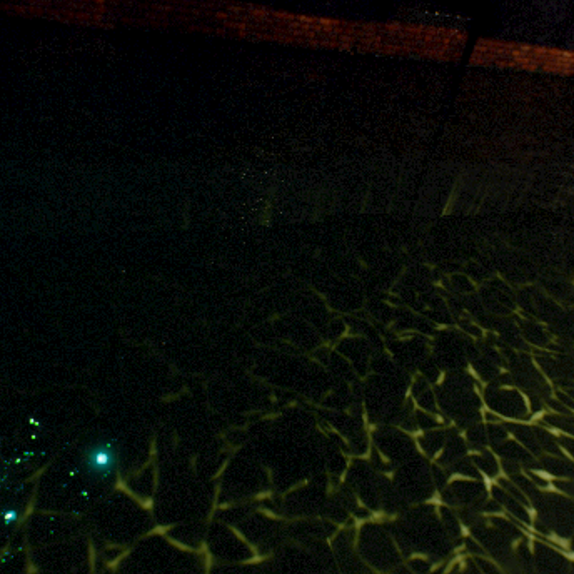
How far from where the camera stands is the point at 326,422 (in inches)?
297

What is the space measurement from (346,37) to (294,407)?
204 inches

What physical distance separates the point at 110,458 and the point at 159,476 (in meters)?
0.59

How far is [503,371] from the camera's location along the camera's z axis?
8.81 meters

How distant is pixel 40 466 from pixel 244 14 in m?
5.78

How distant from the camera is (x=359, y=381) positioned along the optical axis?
26.5ft

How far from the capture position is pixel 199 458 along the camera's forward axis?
6.97 m

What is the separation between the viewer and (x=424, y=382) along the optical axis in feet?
27.3

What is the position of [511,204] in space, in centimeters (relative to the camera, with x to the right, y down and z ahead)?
(477, -176, 1071)

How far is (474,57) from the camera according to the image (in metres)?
7.92

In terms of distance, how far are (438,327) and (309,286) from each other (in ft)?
7.59

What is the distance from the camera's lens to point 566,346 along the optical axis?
31.0ft

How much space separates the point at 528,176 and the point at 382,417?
19.5ft

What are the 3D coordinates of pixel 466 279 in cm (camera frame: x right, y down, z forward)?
(342, -18, 986)

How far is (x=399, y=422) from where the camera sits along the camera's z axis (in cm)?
784

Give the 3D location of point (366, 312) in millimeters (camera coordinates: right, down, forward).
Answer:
(1359, 379, 8911)

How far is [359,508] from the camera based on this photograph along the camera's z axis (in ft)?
22.1
